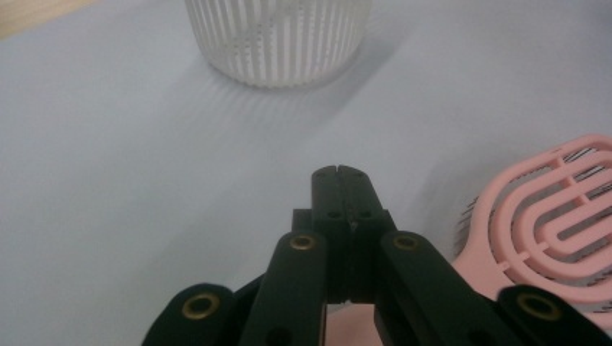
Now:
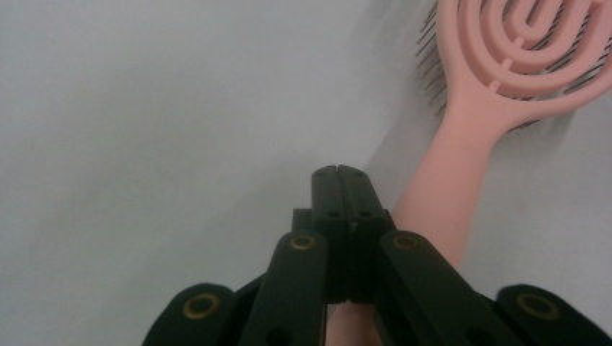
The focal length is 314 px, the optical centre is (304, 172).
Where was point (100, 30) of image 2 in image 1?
[160, 182]
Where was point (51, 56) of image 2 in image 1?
[118, 206]
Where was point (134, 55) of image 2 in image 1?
[187, 206]
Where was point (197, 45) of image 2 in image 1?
[240, 198]
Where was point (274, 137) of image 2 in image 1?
hidden
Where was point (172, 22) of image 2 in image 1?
[220, 176]
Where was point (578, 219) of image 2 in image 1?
out of view
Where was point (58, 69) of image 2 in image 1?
[123, 218]
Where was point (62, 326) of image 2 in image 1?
out of view
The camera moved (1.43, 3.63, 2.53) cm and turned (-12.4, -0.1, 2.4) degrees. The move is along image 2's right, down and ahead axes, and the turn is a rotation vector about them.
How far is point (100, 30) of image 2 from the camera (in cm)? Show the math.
Match in image 1: (160, 182)
Lens distortion: small
With the camera's turn undone = (160, 182) rotated by (12.4, 0.1, -2.4) degrees = (158, 120)
Parallax in y = 120 − 30 = 90 px
Pixels from centre = 120 − 172 = -52 px
Depth = (focal length × move down − pixels from centre × move ahead) ÷ parallax = (314 × 3.63 − (-52) × 2.53) ÷ 90 = (1139.82 − (-131.56)) ÷ 90 = 1271.38 ÷ 90 = 14.1 cm
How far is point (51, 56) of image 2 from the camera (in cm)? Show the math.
Match in image 1: (118, 206)
Lens distortion: small
With the camera's turn undone = (118, 206) rotated by (12.4, 0.1, -2.4) degrees = (119, 146)
Parallax in y = 146 − 56 = 90 px
Pixels from centre = 146 − 172 = -26 px
Depth = (focal length × move down − pixels from centre × move ahead) ÷ parallax = (314 × 3.63 − (-26) × 2.53) ÷ 90 = (1139.82 − (-65.78)) ÷ 90 = 1205.6 ÷ 90 = 13.4 cm
